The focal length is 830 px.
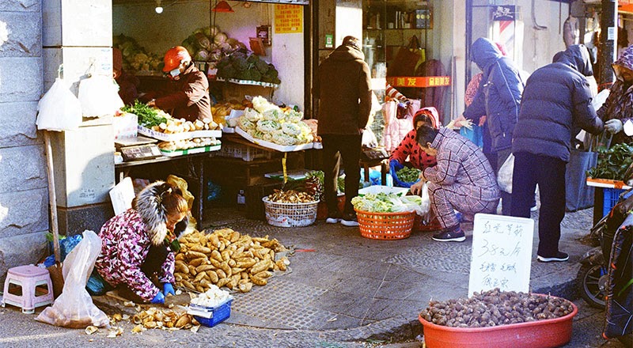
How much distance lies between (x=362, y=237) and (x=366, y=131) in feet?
7.49

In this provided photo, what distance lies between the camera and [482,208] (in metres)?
9.32

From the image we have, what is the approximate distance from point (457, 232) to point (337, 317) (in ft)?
9.50

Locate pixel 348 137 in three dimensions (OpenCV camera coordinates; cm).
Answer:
(39, -45, 1005)

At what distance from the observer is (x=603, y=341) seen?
6.64 meters

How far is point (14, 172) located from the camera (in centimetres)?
751

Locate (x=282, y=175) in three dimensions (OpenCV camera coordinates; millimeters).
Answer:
(-446, 26, 10734)

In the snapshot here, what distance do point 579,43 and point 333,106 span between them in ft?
30.2

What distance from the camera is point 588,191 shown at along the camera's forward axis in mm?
11469

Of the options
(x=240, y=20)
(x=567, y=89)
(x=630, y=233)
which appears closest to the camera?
(x=630, y=233)

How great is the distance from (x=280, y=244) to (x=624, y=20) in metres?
15.7

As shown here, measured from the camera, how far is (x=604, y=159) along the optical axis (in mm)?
8609

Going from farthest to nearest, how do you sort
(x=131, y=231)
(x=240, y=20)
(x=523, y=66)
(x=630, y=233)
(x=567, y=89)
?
(x=523, y=66)
(x=240, y=20)
(x=567, y=89)
(x=131, y=231)
(x=630, y=233)

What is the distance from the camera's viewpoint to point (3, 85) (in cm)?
733

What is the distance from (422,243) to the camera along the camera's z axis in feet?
30.6

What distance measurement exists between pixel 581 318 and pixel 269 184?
4.68m

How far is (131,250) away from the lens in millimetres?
6898

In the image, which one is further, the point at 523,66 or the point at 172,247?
the point at 523,66

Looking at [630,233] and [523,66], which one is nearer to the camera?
[630,233]

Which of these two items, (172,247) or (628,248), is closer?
(628,248)

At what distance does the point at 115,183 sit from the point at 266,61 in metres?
3.99

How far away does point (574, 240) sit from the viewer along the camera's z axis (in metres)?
9.51

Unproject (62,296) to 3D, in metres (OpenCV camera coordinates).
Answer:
(-2.05, 0.99, 6.69)
